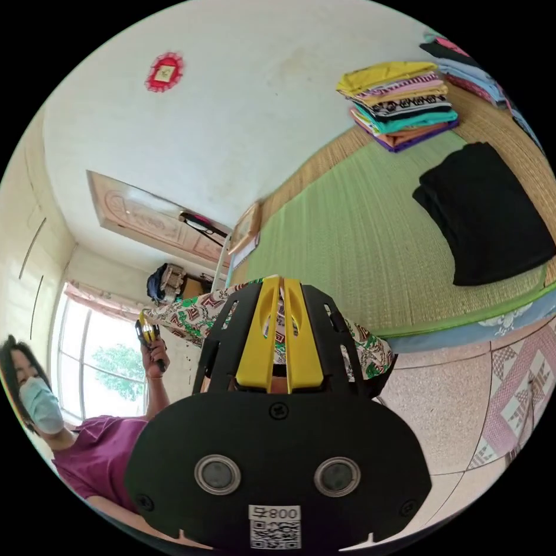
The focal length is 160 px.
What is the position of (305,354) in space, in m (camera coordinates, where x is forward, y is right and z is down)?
(0.068, 0.012, 0.034)

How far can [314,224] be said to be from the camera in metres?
0.69

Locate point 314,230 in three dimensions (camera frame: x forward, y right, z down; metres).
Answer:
(0.679, 0.153, -0.201)

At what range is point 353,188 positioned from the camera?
0.57 meters

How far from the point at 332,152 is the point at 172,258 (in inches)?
95.13

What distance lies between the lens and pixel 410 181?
15.17 inches

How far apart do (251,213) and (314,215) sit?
760 millimetres

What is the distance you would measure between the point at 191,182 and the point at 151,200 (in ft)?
1.92

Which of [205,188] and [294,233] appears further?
[205,188]

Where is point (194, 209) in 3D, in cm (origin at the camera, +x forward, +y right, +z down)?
(137.0, -78.6, -64.5)

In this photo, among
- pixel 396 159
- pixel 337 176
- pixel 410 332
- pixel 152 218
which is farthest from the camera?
pixel 152 218

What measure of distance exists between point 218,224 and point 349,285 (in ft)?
4.80

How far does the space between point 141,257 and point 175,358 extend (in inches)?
78.86

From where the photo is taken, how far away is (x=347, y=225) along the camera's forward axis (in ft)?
1.79

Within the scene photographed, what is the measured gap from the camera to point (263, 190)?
1.15 m

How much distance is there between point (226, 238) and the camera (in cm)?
151.5

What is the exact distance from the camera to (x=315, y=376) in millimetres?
59

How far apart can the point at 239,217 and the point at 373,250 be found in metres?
1.27

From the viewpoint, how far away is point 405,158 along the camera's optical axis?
40.6 centimetres

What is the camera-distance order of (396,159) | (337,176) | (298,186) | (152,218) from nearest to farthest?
(396,159)
(337,176)
(298,186)
(152,218)

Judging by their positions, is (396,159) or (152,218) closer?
(396,159)

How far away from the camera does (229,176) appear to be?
1046mm

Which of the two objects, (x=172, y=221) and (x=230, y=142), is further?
(x=172, y=221)
